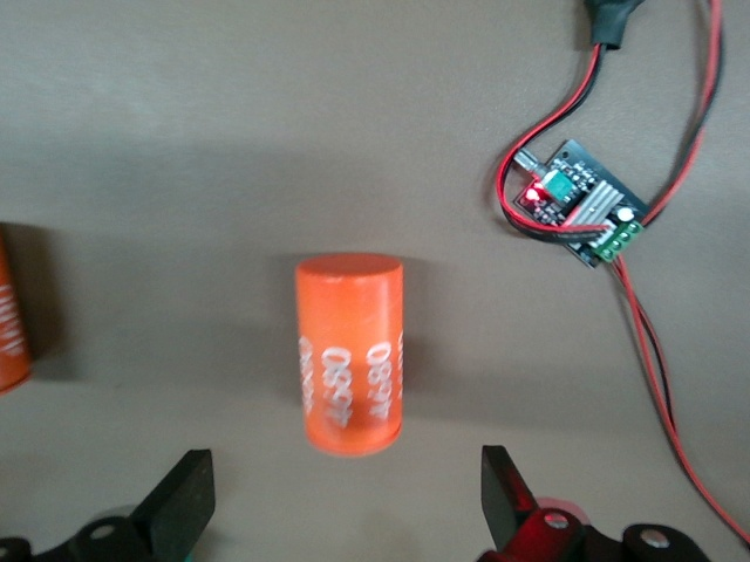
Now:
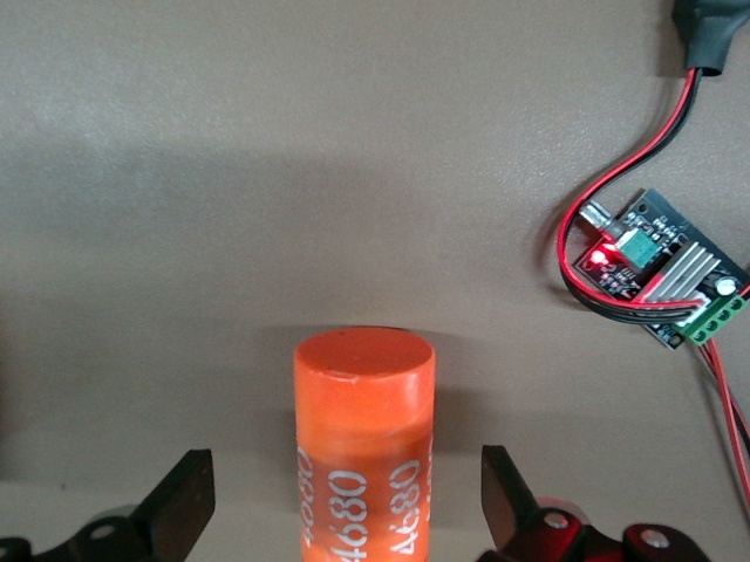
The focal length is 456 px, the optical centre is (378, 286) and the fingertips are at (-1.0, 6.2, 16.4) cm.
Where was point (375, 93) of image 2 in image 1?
[356, 67]
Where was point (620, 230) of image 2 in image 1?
[544, 171]
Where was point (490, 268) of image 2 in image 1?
[448, 205]
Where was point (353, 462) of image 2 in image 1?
[340, 341]
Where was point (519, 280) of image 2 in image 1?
[471, 214]
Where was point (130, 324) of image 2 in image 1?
[167, 255]
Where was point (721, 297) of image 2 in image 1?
[623, 223]
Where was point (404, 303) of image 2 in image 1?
[381, 234]
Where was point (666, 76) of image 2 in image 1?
[581, 50]
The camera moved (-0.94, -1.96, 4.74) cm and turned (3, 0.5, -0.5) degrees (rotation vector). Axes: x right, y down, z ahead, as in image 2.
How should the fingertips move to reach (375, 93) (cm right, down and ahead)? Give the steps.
Match in image 1: (356, 67)
Lens distortion: small
With the camera's turn undone = (356, 67) rotated by (-3, -0.5, 0.5) degrees = (354, 95)
Shift in x = 354 - 375 = -21 px
Pixels from centre = 354 - 378 = -24 px
Depth = (focal length * move right - pixels from centre * move ahead) / shift = (456 * (-0.94) - (-24) * 4.74) / (-21) = (-428.64 - (-113.76)) / (-21) = -314.88 / (-21) = 15.0 cm
Right of the camera = (x - centre x) * depth / focal length = (375 - 378) * 15.0 / 456 = -0.1 cm
Down from the camera = (y - centre y) * depth / focal length = (93 - 286) * 15.0 / 456 = -6.3 cm
From the fingertips = (right, down, depth) - fingertips = (-0.1, -6.3, 15.0) - (-1.0, 6.2, 16.4) = (0.9, -12.5, -1.4) cm
Between the fingers? no
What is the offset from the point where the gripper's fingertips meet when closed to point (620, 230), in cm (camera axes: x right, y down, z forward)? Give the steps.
Match in image 1: (544, 171)
Lens distortion: small
With the camera's turn undone = (544, 171) rotated by (-3, -0.5, 0.5) degrees = (538, 198)
Shift in x = 538 - 620 = -82 px
Pixels from centre = 538 - 378 = 160 px
Depth = (focal length * move right - pixels from centre * move ahead) / shift = (456 * (-0.94) - 160 * 4.74) / (-82) = (-428.64 - 758.4) / (-82) = -1187.04 / (-82) = 14.5 cm
Right of the camera = (x - centre x) * depth / focal length = (620 - 378) * 14.5 / 456 = 7.7 cm
Down from the camera = (y - centre y) * depth / focal length = (230 - 286) * 14.5 / 456 = -1.8 cm
From the fingertips = (right, down, depth) - fingertips = (7.7, -1.8, 14.5) - (-1.0, 6.2, 16.4) = (8.7, -8.0, -1.9) cm
Between the fingers? no
